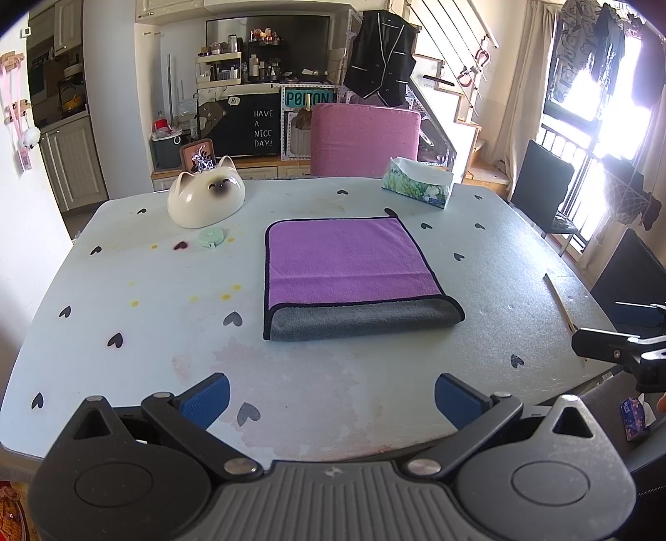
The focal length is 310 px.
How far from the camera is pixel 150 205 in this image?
643 mm

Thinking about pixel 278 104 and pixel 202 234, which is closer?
pixel 202 234

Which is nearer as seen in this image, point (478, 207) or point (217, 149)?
point (478, 207)

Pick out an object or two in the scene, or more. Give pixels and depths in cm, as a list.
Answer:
- small mint-green round disc [211, 238]: 53.9 cm
- floral tissue box [418, 188]: 70.2 cm
- cream ceramic cat-face dome [206, 203]: 55.1 cm
- pale blue heart-patterned table [137, 333]: 39.1 cm

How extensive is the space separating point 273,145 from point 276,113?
245 mm

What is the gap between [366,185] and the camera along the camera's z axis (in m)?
0.765

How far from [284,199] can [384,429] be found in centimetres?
54.7

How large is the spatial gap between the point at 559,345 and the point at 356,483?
1.805 ft

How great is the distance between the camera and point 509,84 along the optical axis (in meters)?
2.071

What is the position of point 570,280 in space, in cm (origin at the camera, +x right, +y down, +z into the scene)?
(56.0, -5.4, 57.2)

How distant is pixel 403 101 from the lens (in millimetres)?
1791

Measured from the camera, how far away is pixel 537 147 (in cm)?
135.2

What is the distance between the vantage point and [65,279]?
1.478 feet

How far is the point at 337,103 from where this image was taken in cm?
179.1

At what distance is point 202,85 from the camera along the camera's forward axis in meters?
1.595

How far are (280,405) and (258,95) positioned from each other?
209.3 centimetres

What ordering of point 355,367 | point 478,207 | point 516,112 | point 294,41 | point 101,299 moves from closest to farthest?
1. point 355,367
2. point 101,299
3. point 478,207
4. point 294,41
5. point 516,112

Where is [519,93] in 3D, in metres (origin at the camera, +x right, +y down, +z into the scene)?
(1.759, -1.972, 2.014)
